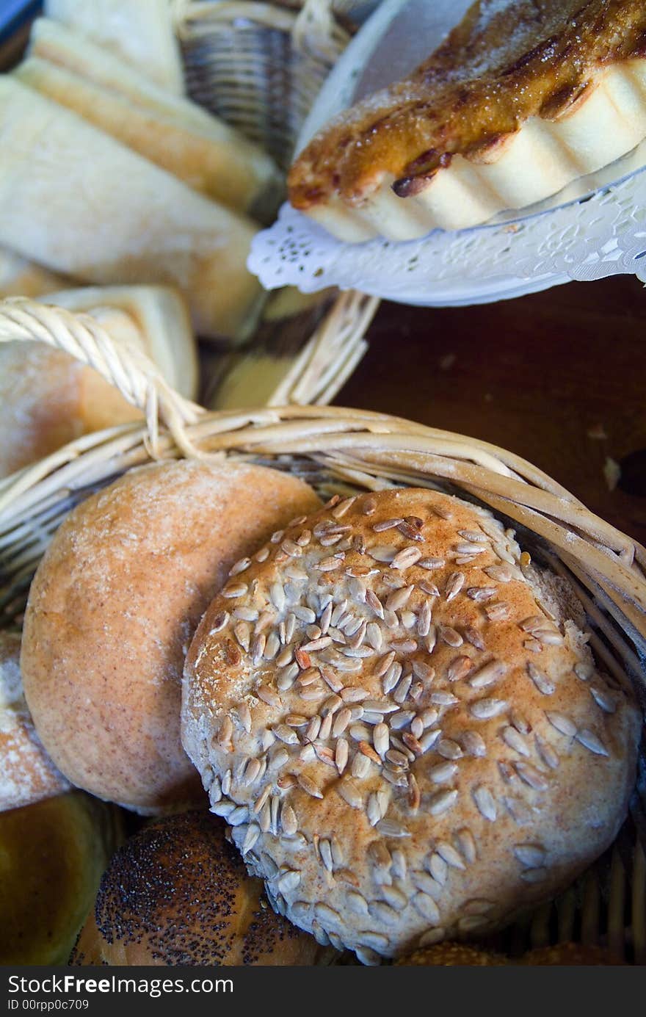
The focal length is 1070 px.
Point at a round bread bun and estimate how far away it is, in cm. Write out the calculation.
Location: (139, 620)
Edge pixels: (73, 781), (200, 464)
Span in the image = sqrt((200 - 73)**2 + (781 - 464)**2) = 341 px
Physical span ~ 9.6 cm
Distance from the camera = focal length * physical span / span in the image = 1070 * 9.6 / 341 = 30.1 cm
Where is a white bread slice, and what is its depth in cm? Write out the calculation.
Location: (160, 136)
Edge pixels: (20, 65), (263, 187)
Span in the image = sqrt((263 - 20)**2 + (187 - 65)**2) = 272 px
Physical span ~ 10.8 cm
Distance from the camera = focal length * physical span / span in the image = 1070 * 10.8 / 272 = 42.5 cm
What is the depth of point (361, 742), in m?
0.262
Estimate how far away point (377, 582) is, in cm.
27.1
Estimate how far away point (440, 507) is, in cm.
27.9
